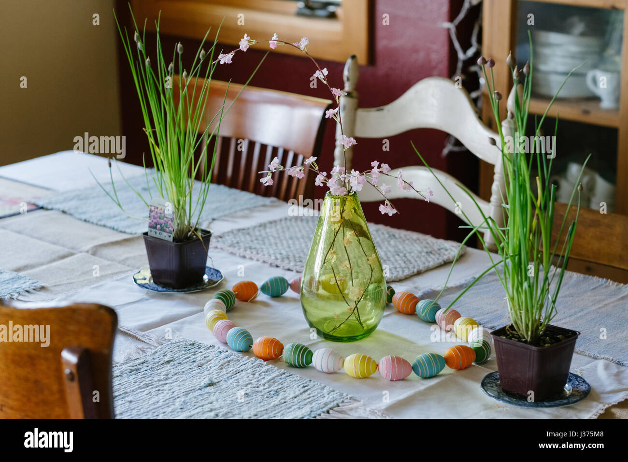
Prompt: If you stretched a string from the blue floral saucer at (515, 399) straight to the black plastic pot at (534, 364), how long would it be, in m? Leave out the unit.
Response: 0.07

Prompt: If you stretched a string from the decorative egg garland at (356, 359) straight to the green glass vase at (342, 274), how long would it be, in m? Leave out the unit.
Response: 0.16

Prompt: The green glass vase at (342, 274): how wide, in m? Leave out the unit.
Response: 0.13

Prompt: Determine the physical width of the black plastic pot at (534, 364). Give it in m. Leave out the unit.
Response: 0.11

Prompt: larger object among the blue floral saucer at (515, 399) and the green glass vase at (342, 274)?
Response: green glass vase

